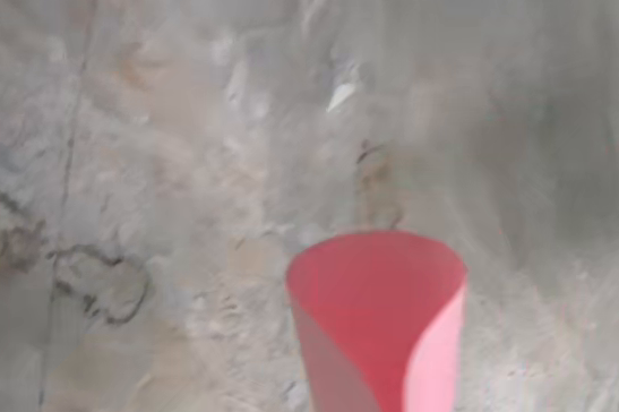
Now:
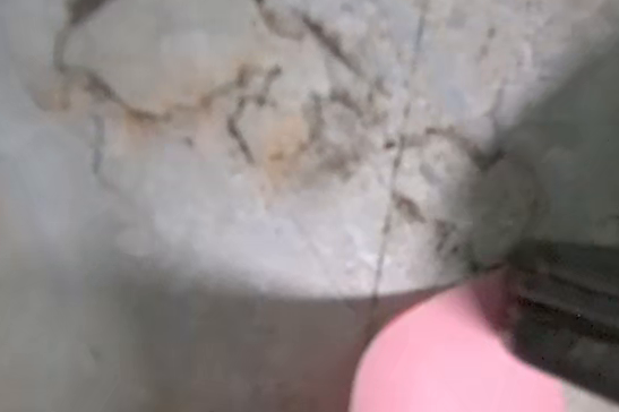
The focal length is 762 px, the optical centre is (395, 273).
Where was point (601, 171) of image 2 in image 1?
[187, 268]
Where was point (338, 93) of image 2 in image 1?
[18, 229]
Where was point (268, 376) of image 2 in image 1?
out of view
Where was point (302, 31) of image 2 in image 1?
out of view
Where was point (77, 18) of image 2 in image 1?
out of view
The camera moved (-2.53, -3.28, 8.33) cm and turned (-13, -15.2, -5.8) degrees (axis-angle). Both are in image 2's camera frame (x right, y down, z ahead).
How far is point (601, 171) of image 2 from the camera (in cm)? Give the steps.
In image 1: (187, 268)
Lens distortion: small
Corrected for the turn = (187, 268) rotated by (13, 15.2, 5.8) degrees = (402, 83)
Parallax in x = 402 − 601 = -199 px
Pixels from centre = 402 − 395 = 7 px
Depth = (focal length × move right − pixels from centre × move ahead) ÷ parallax = (762 × (-2.53) − 7 × 8.33) ÷ (-199) = (-1927.86 − 58.31) ÷ (-199) = -1986.17 ÷ (-199) = 10.0 cm
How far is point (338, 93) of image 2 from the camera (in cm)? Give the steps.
In image 1: (18, 229)
Lens distortion: small, but non-square pixels can throw off triangulation
Depth ≈ 7.8 cm
